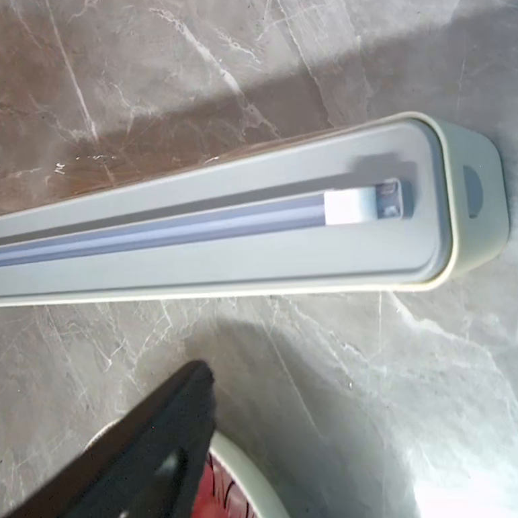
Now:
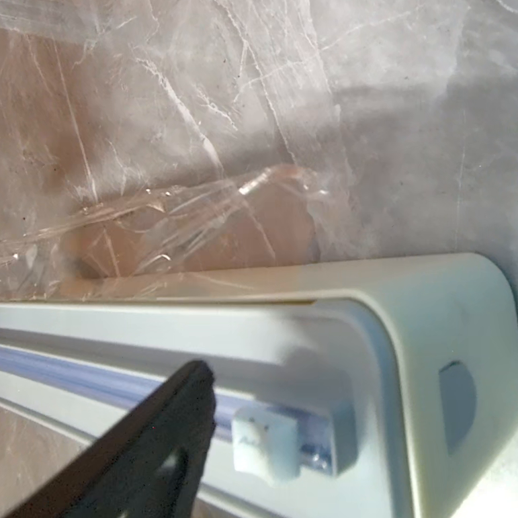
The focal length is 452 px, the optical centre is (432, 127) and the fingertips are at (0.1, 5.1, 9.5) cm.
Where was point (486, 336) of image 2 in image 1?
[486, 173]
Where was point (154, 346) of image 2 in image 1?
[227, 192]
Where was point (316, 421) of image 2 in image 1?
[388, 187]
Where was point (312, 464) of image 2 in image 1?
[386, 213]
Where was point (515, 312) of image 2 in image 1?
[501, 169]
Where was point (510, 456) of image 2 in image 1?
[496, 269]
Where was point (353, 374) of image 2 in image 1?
[414, 160]
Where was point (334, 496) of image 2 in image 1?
[396, 241]
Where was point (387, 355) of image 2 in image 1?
[436, 146]
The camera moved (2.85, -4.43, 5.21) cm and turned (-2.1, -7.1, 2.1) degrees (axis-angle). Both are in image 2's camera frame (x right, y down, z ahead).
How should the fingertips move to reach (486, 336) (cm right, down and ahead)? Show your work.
Match in image 1: (486, 173)
Lens distortion: small
With the camera's turn undone = (486, 173) rotated by (2.1, 7.1, -2.1) degrees = (545, 154)
Shift in y = 154 − 336 = -182 px
Pixels from centre = 154 − 127 = 27 px
Depth = (focal length × move down − pixels from centre × move ahead) / shift = (452 × (-4.43) − 27 × 5.21) / (-182) = (-2002.36 − 140.67) / (-182) = -2143.03 / (-182) = 11.8 cm
Right of the camera ≈ 1.4 cm
Down from the camera ≈ 5.1 cm
From the fingertips = (right, down, depth) − fingertips = (1.4, 5.1, 11.8) − (0.1, 5.1, 9.5) = (1.3, 0.0, 2.3) cm
If I closed now, would that point be between the fingertips? no
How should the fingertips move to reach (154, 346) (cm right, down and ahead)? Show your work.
Match in image 1: (227, 192)
Lens distortion: small
With the camera's turn undone = (227, 192) rotated by (2.1, 7.1, -2.1) degrees = (294, 179)
Shift in y = 179 − 346 = -167 px
Pixels from centre = 179 − 127 = 52 px
Depth = (focal length × move down − pixels from centre × move ahead) / shift = (452 × (-4.43) − 52 × 5.21) / (-167) = (-2002.36 − 270.92) / (-167) = -2273.28 / (-167) = 13.6 cm
Right of the camera ≈ -8.4 cm
Down from the camera ≈ 6.1 cm
From the fingertips = (right, down, depth) − fingertips = (-8.4, 6.1, 13.6) − (0.1, 5.1, 9.5) = (-8.5, 1.0, 4.1) cm
If I closed now, would that point be between the fingertips? no
